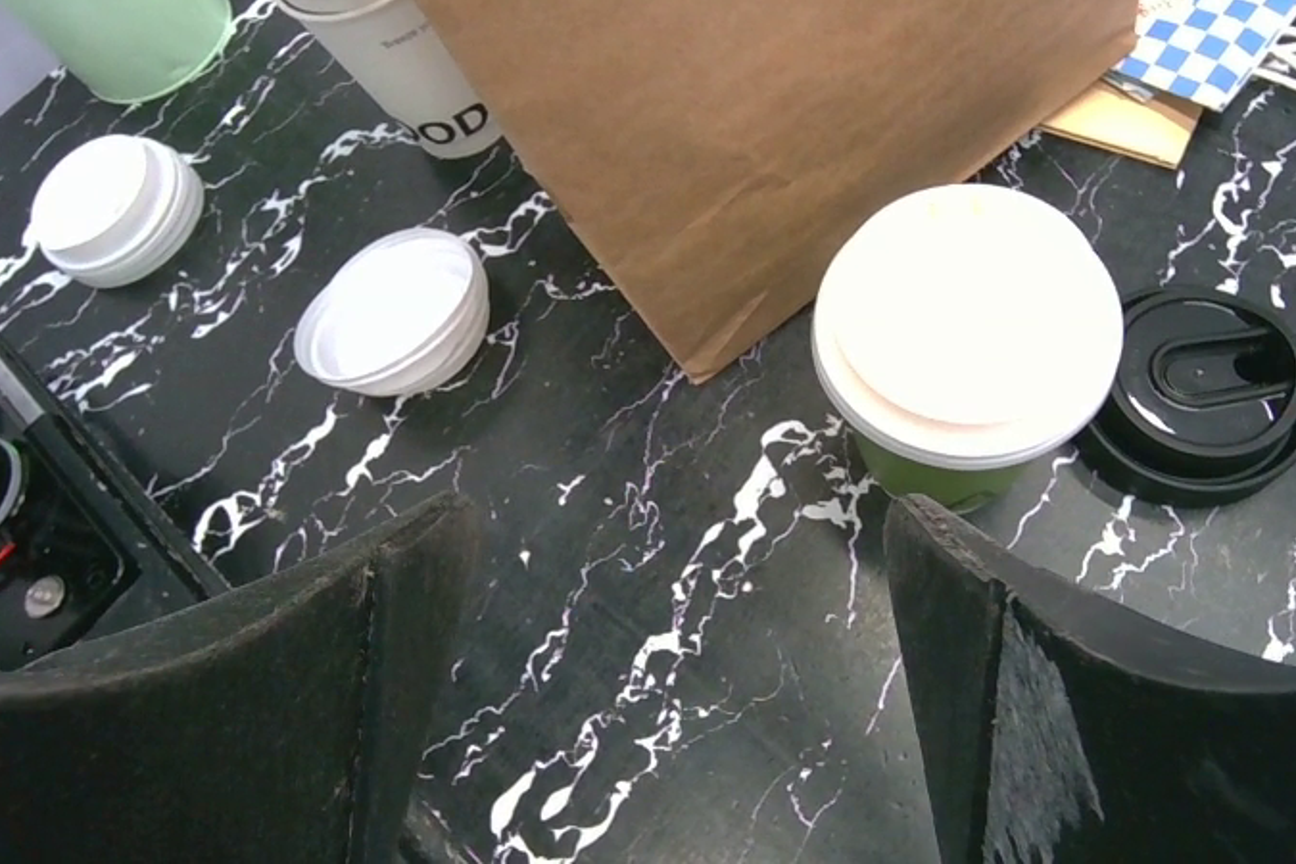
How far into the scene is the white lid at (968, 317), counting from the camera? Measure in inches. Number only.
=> 9.5
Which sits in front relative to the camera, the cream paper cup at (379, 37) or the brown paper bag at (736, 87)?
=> brown paper bag
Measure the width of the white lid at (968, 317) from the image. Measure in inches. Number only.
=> 3.4
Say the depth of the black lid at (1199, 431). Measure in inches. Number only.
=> 12.0
